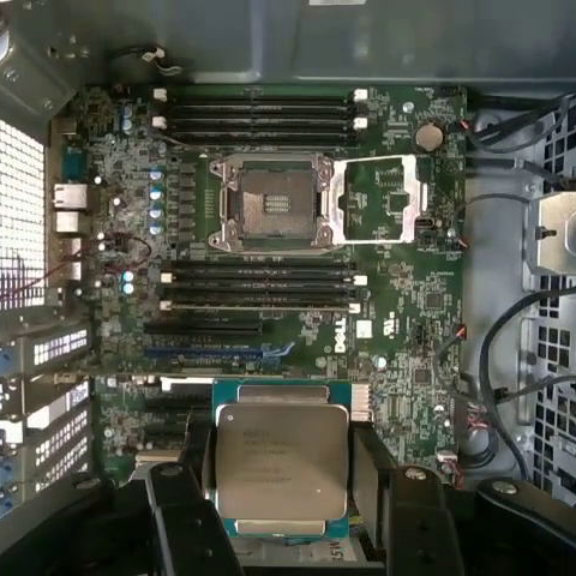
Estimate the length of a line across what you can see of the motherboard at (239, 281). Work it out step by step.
Real size ≈ 29.1 cm
Edges: (83, 281), (461, 281)
Apparent size = 461 − 83 = 378 px
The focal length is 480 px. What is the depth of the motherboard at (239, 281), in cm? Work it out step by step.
Depth = focal length × real size / apparent size = 480 × 29.1 / 378 = 37.0 cm
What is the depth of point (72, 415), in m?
0.335
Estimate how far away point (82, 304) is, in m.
0.365
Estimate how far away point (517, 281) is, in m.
0.377
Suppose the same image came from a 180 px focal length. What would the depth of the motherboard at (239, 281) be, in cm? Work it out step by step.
Depth = focal length × real size / apparent size = 180 × 29.1 / 378 = 13.9 cm
